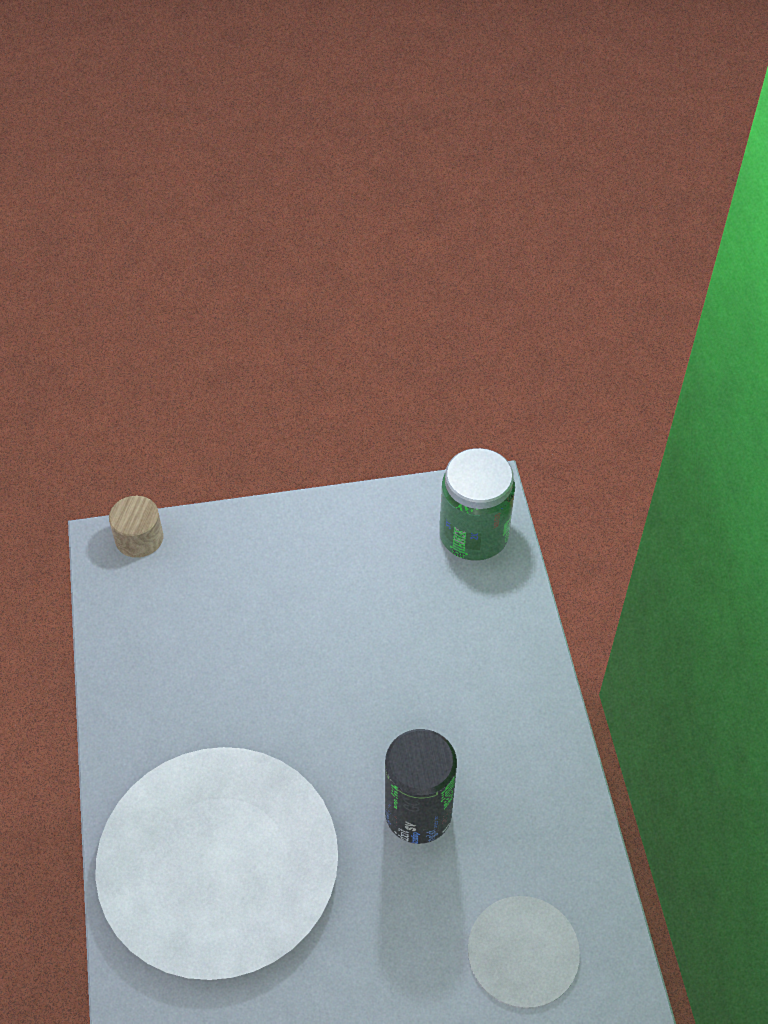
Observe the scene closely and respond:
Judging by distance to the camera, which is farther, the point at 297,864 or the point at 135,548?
the point at 135,548

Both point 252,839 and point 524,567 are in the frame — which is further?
point 524,567

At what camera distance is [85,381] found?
8.384 ft

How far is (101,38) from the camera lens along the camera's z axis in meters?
3.165

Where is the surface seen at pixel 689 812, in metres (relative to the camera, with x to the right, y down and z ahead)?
(0.394, 0.388, 1.770)

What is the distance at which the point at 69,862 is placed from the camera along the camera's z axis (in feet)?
6.600

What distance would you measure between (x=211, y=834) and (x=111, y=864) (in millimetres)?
99

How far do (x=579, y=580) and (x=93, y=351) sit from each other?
3.341ft

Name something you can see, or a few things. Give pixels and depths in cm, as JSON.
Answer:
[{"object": "cylinder", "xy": [136, 526], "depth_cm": 150.0}, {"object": "plate", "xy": [216, 863], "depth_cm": 131.9}]

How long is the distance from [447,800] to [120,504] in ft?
1.666

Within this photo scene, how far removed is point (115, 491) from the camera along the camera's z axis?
2.407 m

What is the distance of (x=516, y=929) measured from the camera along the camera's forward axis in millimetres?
1282

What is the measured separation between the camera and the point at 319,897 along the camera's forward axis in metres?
1.288

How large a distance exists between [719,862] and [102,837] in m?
0.775

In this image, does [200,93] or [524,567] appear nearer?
[524,567]

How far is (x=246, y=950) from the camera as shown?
1.262m

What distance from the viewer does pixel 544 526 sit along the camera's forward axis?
2.363 m

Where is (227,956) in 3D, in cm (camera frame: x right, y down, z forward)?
(-14.4, 40.8, 125.8)
